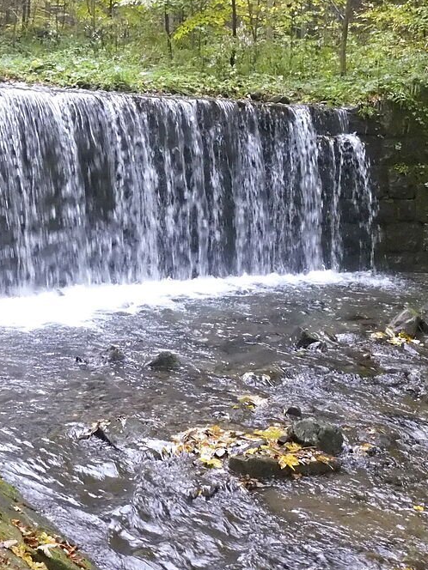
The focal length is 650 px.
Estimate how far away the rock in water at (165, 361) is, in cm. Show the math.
Opposite edges: (147, 364), (180, 364)
True size ≈ 32.8 cm
Size in the image = 180 − 147 = 33 px
Depth = focal length × true size ÷ size in the image = 650 × 32.8 ÷ 33 = 646.1 cm
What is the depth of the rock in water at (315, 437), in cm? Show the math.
Opposite edges: (289, 426), (343, 444)
True size ≈ 42.3 cm
Size in the image = √((343 − 289)² + (444 − 426)²) = 57 px
Depth = focal length × true size ÷ size in the image = 650 × 42.3 ÷ 57 = 482.4 cm
